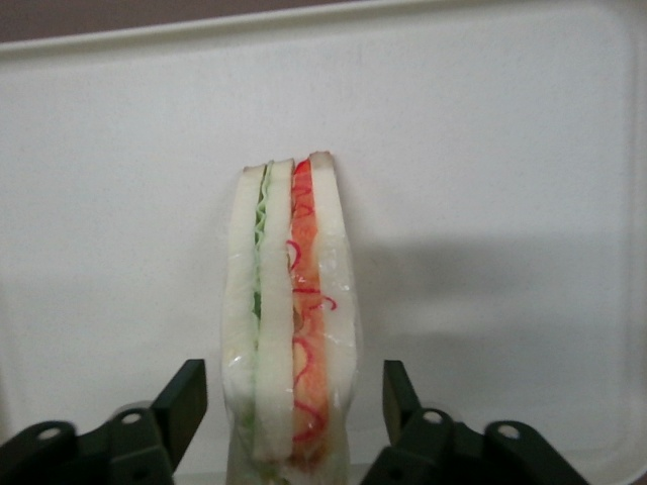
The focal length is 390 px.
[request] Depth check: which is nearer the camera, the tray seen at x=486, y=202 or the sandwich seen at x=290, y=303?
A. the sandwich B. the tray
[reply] A. the sandwich
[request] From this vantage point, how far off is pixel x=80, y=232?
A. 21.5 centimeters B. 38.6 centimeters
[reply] A. 21.5 centimeters
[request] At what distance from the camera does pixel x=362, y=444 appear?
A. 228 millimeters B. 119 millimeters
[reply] A. 228 millimeters
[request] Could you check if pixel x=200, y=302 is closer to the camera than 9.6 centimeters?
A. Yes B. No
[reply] B. No
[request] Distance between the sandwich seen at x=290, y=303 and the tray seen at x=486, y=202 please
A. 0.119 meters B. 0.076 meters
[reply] A. 0.119 meters
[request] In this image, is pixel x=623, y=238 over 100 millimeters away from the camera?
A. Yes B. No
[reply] A. Yes
